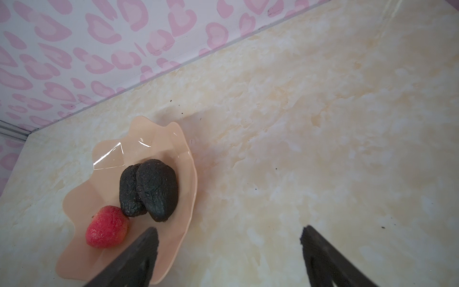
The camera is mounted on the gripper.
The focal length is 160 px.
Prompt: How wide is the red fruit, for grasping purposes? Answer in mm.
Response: The red fruit: about 51 millimeters.

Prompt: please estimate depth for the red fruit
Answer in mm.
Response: It's roughly 236 millimeters from the lens.

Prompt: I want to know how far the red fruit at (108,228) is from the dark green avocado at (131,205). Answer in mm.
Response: The distance is about 39 millimeters.

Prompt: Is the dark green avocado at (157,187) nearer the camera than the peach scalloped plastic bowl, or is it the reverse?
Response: The dark green avocado, it seems.

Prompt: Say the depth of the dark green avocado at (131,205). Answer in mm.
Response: That's 254 millimeters.

